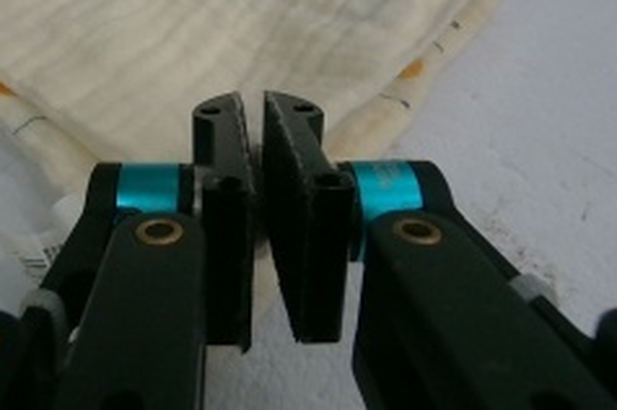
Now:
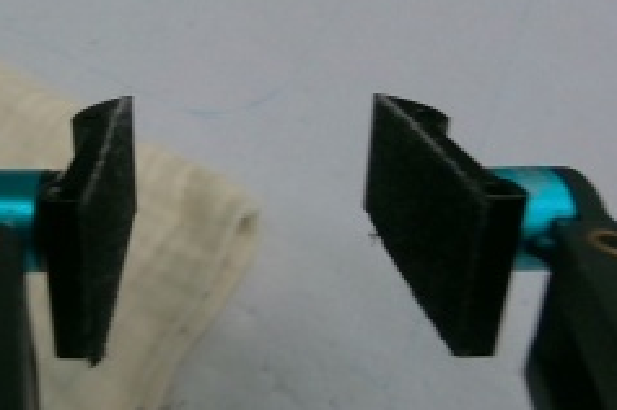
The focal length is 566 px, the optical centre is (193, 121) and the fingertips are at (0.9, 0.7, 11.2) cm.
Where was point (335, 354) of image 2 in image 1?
[566, 144]
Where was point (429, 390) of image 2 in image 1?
out of view
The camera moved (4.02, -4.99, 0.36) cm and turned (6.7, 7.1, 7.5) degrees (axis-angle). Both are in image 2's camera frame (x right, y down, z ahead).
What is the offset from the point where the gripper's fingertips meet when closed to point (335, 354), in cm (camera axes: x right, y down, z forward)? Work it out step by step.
In image 1: (566, 144)
Lens distortion: small
Without the rotation = (566, 144) rotated by (-6.7, -7.1, -7.5) degrees = (479, 165)
Parallax in y = 165 - 354 = -189 px
Pixels from centre = 165 - 121 = 44 px
Depth = (focal length * move down - pixels from centre * move ahead) / parallax = (566 * (-4.99) - 44 * 0.36) / (-189) = (-2824.34 - 15.84) / (-189) = -2840.18 / (-189) = 15.0 cm
Right of the camera = (x - centre x) * depth / focal length = (335 - 193) * 15.0 / 566 = 3.8 cm
Down from the camera = (y - centre y) * depth / focal length = (354 - 121) * 15.0 / 566 = 6.2 cm
Offset = (right, down, depth) - fingertips = (3.8, 6.2, 15.0) - (0.9, 0.7, 11.2) = (2.9, 5.5, 3.8) cm
Would closing now pinch that exact spot? no
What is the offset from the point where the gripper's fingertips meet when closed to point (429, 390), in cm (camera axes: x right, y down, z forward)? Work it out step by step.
In image 1: out of view, so can't triangulate
Estimated depth ~ 14.3 cm
Right of the camera = (x - centre x) * depth / focal length = (429 - 193) * 14.3 / 566 = 6.0 cm
Down from the camera = (y - centre y) * depth / focal length = (390 - 121) * 14.3 / 566 = 6.8 cm
Offset = (right, down, depth) - fingertips = (6.0, 6.8, 14.3) - (0.9, 0.7, 11.2) = (5.1, 6.1, 3.1) cm
Would closing now pinch that exact spot? no
